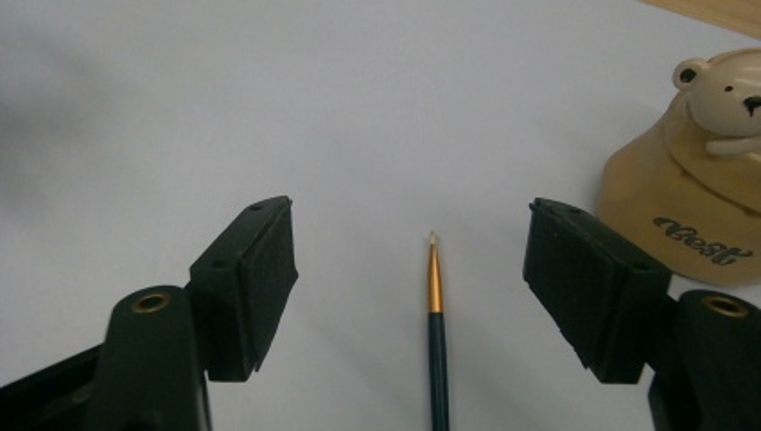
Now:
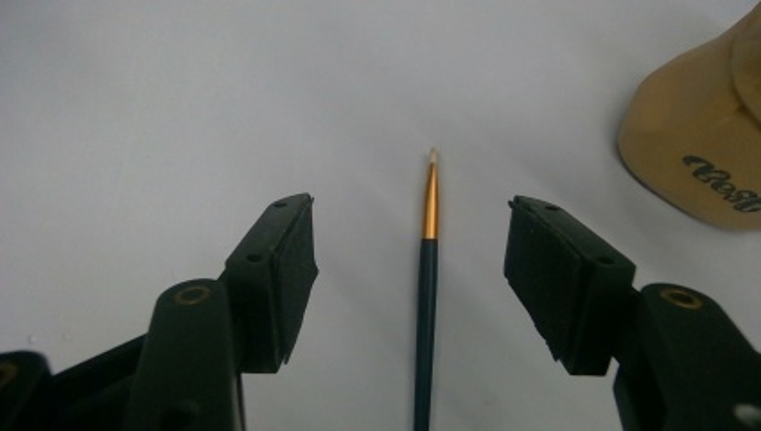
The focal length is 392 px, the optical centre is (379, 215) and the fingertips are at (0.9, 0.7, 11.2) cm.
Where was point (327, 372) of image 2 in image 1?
out of view
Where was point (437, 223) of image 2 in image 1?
[441, 299]
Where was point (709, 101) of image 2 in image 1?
[659, 170]
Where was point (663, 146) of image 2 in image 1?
[633, 211]
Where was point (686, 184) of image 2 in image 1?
[664, 243]
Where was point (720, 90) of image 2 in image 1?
[664, 161]
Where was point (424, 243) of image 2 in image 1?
[431, 317]
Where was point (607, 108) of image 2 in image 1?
[581, 186]
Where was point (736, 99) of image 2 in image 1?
[678, 166]
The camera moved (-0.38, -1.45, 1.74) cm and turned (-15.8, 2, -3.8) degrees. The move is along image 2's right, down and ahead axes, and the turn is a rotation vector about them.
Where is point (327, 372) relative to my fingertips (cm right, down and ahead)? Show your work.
Same point in image 1: out of view, so can't triangulate
Depth by eye ≈ 16.5 cm
Right of the camera = (x - centre x) · depth / focal length = (327 - 379) · 16.5 / 392 = -2.2 cm
Down from the camera = (y - centre y) · depth / focal length = (372 - 215) · 16.5 / 392 = 6.6 cm
Offset = (right, down, depth) - fingertips = (-2.2, 6.6, 16.5) - (0.9, 0.7, 11.2) = (-3.1, 5.9, 5.3) cm
Is that point where the fingertips would close? no
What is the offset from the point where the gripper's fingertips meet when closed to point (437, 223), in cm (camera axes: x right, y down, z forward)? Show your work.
Same point in image 1: (441, 299)
Lens distortion: small
Without the rotation = (441, 299) rotated by (15.8, -2, 3.8) degrees = (424, 193)
Shift in y = 193 - 223 = -30 px
Pixels from centre = 193 - 215 = -22 px
Depth = (focal length · move down - pixels from centre · move ahead) / shift = (392 · (-1.45) - (-22) · 1.74) / (-30) = (-568.4 - (-38.28)) / (-30) = -530.12 / (-30) = 17.7 cm
Right of the camera = (x - centre x) · depth / focal length = (437 - 379) · 17.7 / 392 = 2.6 cm
Down from the camera = (y - centre y) · depth / focal length = (223 - 215) · 17.7 / 392 = 0.4 cm
Offset = (right, down, depth) - fingertips = (2.6, 0.4, 17.7) - (0.9, 0.7, 11.2) = (1.7, -0.3, 6.5) cm
Is that point where the fingertips would close? no
